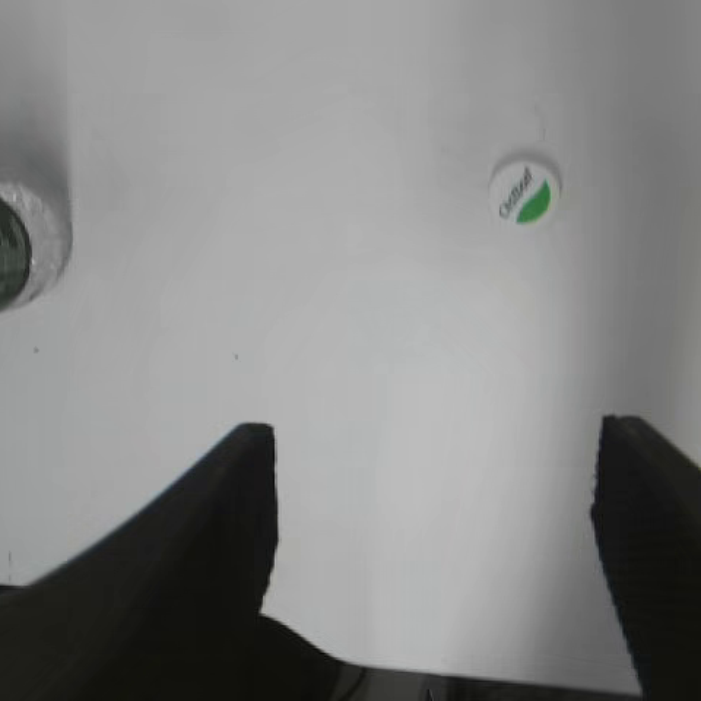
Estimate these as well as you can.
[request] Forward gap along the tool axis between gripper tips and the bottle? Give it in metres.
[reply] 0.203
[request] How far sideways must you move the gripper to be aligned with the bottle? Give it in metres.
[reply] left by 0.174
